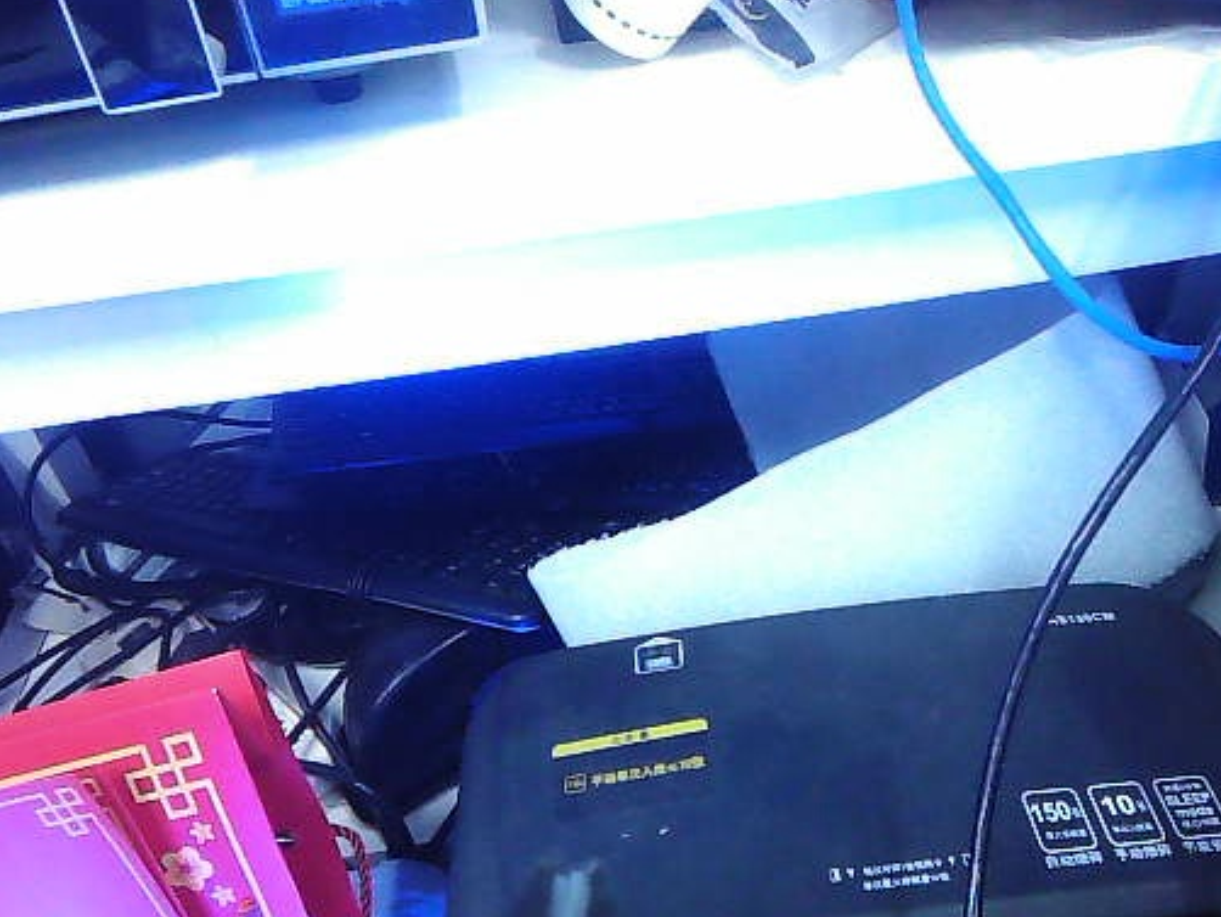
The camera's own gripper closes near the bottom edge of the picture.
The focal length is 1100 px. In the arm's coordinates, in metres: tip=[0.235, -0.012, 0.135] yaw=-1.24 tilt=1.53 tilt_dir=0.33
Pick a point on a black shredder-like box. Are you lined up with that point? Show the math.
Black shredder-like box: at (901, 820)
Spot straight below the gripper: below the picture
Error right in the picture ≈ 0.063 m
Error up in the picture ≈ 0.216 m
Picture right, in the arm's axes = (cos(yaw), sin(yaw)) = (cos(-1.24), sin(-1.24)) = (0.325, -0.946)
Picture up, in the arm's axes = (-sin(yaw), cos(yaw)) = (0.946, 0.325)
Move = error right × picture right + error up × picture up = 0.063 × (0.325, -0.946) + 0.216 × (0.946, 0.325) = (0.225, 0.011) m
Goal = tip + move = (0.235, -0.012) + (0.225, 0.011) = (0.460, -0.001) m
Length of the move = √(0.225² + 0.011²) = 0.225 m
Lined up (within 0.02 m)? 0.225 ≥ 0.02, so no
